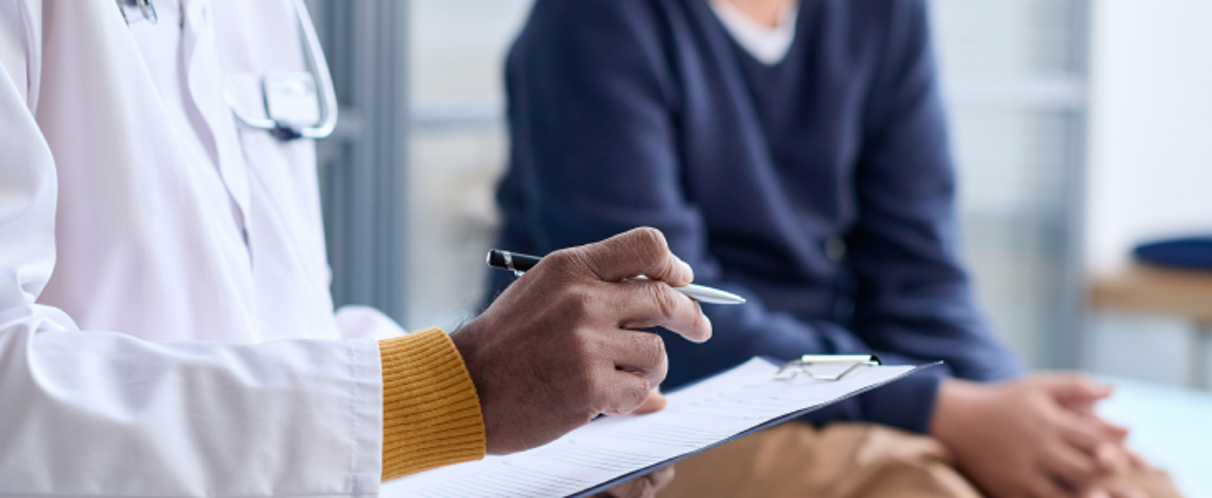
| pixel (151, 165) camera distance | 66.9 cm |
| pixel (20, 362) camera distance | 56.8 cm |
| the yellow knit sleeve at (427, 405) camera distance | 61.7 cm |
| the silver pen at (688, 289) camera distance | 67.0 cm |
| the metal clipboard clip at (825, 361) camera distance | 75.4 cm |
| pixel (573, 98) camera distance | 108.0 cm |
